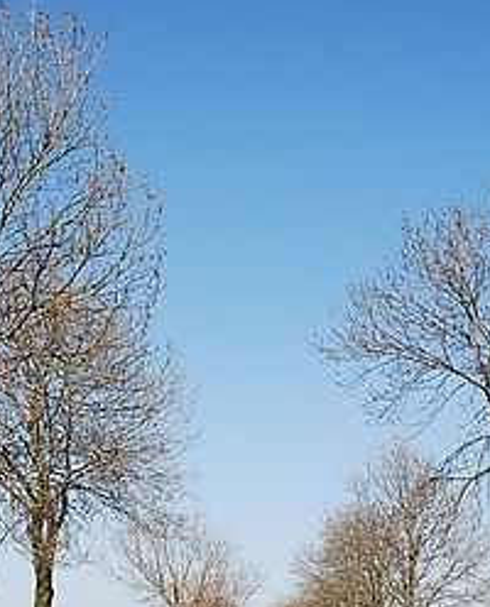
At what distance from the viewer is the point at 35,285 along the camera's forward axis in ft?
70.0

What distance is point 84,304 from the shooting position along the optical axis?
2129cm

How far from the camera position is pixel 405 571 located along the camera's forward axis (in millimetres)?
49665

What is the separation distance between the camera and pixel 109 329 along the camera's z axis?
22.0 m

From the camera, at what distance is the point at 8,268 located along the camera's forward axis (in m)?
21.2

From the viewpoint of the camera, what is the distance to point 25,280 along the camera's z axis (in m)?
21.4

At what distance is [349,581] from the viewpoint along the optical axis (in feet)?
180

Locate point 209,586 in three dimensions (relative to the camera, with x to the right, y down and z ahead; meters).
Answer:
(-2.24, 17.65, 78.53)

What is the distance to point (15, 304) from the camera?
21.3 meters

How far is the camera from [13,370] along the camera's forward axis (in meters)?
21.4
